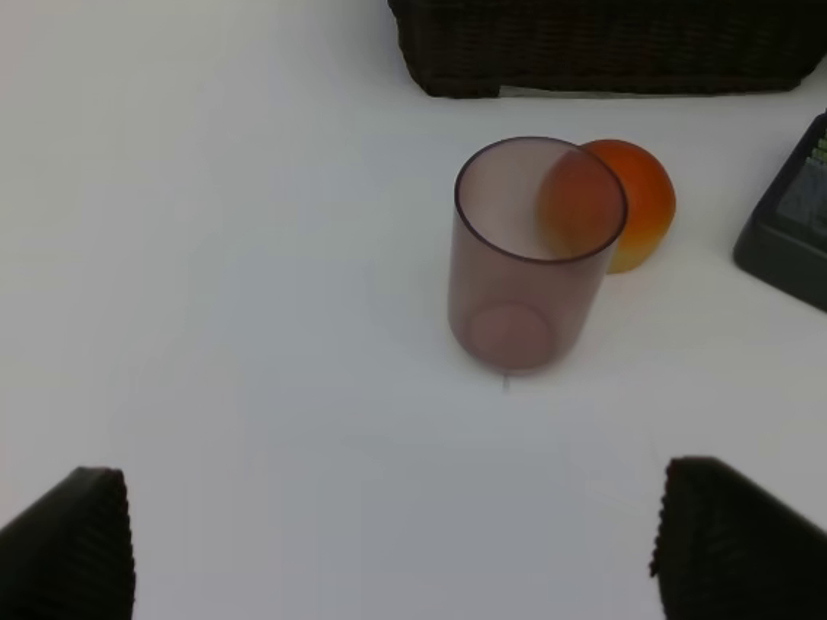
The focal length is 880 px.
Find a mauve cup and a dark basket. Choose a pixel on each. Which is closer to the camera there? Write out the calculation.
Mauve cup: at (540, 205), depth ≈ 40.6 cm
Dark basket: at (647, 8), depth ≈ 46.1 cm
Comparison: 40.6 < 46.1
Answer: mauve cup
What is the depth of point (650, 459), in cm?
40.1
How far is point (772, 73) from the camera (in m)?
0.504
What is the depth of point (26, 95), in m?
0.543
